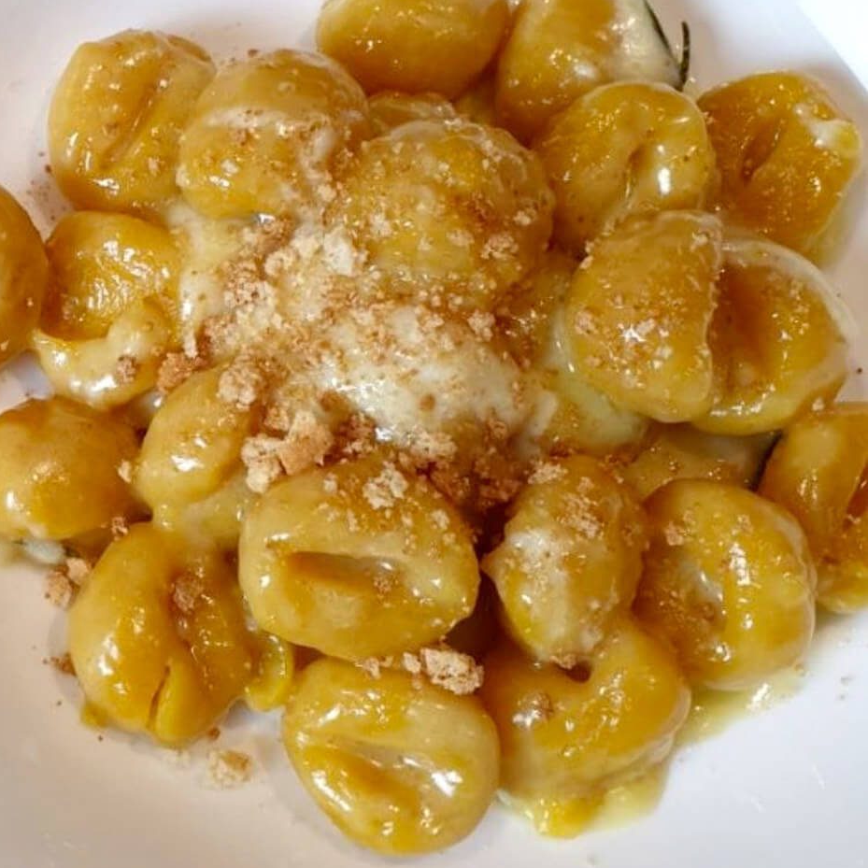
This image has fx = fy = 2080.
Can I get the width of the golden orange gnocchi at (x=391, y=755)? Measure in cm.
2.3 cm
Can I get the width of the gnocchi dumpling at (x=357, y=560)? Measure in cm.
2.6 cm
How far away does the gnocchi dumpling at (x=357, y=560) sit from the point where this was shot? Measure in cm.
27.1 cm
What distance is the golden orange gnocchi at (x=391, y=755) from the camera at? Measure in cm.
27.6 cm
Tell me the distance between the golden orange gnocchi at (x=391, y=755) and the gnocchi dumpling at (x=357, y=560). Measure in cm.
2.7 cm
